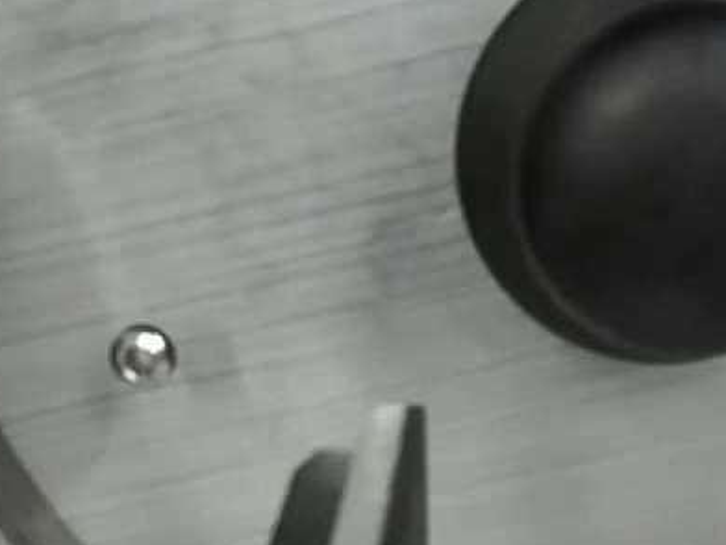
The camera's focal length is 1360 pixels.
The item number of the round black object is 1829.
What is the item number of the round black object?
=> 1829
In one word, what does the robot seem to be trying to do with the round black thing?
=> Grasping
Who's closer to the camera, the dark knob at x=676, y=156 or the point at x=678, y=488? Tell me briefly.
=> The dark knob at x=676, y=156.
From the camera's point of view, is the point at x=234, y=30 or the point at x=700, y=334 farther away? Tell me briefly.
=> Looks like the point at x=234, y=30.
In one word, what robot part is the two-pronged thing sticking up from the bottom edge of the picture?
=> Gripper
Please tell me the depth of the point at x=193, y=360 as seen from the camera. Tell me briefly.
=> Depth: 0.233m.
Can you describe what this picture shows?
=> A robot gripper points up from the bottom edge near a large round black object and a small shiny silver circle, over a grey surface with wood-like grain.
